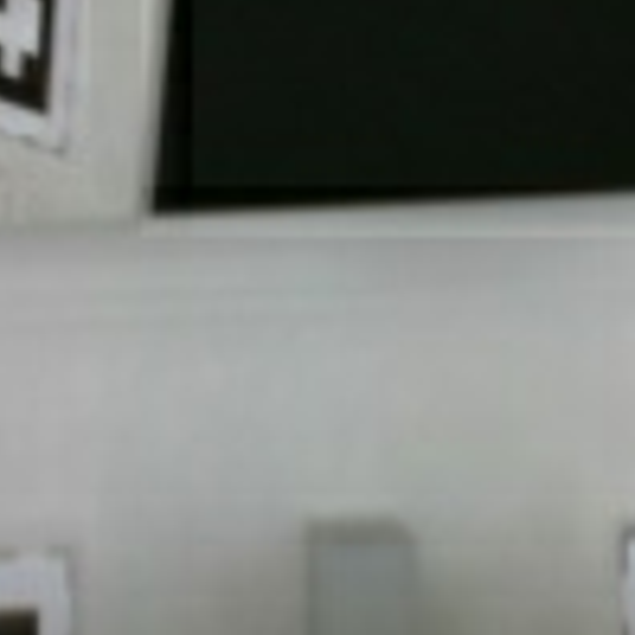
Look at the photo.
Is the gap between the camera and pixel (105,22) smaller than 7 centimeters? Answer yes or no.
No
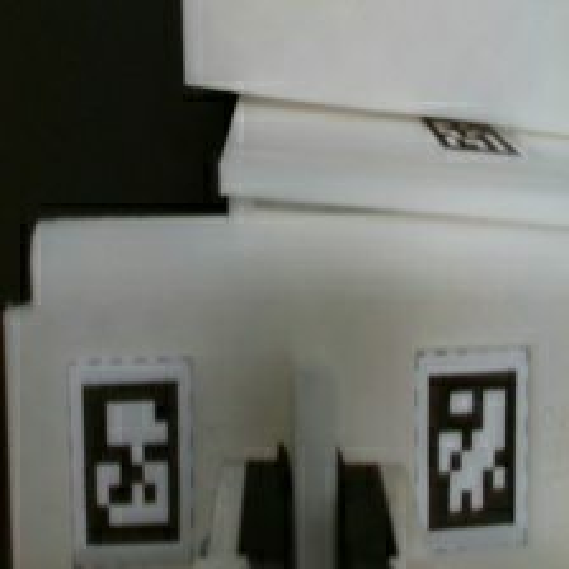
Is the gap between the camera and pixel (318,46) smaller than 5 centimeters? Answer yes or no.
No
